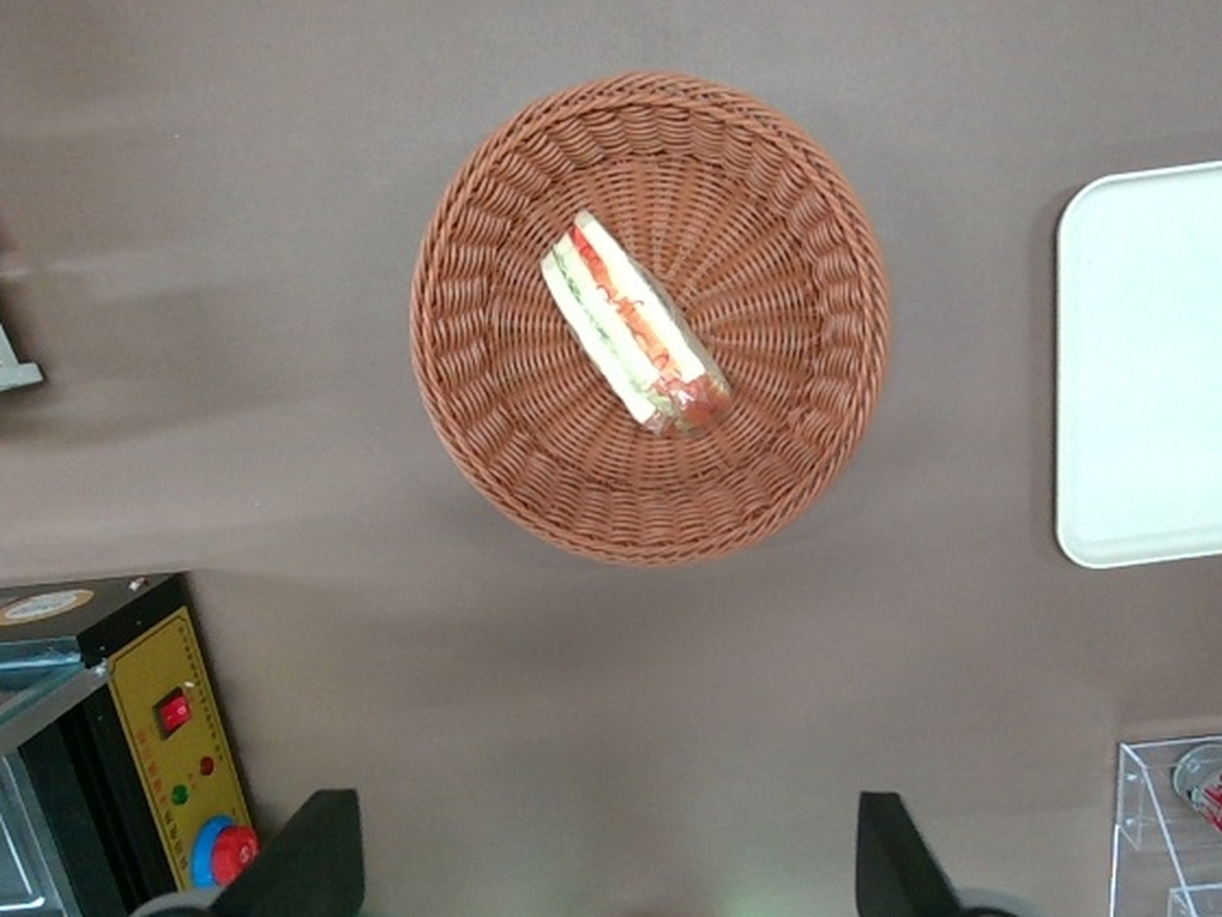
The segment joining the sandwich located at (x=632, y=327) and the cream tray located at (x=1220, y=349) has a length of 0.406 meters.
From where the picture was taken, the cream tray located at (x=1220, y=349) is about 0.569 meters away.
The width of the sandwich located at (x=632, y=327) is 0.055 meters.
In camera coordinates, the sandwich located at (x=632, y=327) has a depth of 0.469 meters.
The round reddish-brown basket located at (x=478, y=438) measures 0.290 meters across.
